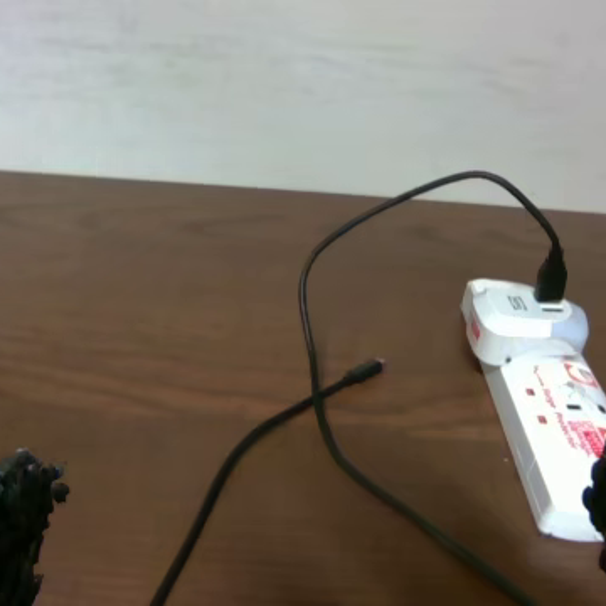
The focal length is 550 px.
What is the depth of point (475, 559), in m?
0.27
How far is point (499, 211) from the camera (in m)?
0.61
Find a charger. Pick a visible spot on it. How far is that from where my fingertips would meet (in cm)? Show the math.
Where the fingertips would meet: pixel (305, 501), depth ≈ 9.5 cm
Charger: pixel (526, 334), depth ≈ 35.3 cm
Forward = object depth − fingertip depth = 35.3 − 9.5 = 25.8 cm
Right of the fingertips ≈ 14.3 cm
Down from the fingertips ≈ -1.3 cm
Distance = √(forward² + right² + down²) = √(25.8² + 14.3² + (-1.3)²) = 29.5 cm
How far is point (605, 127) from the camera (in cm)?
56.4
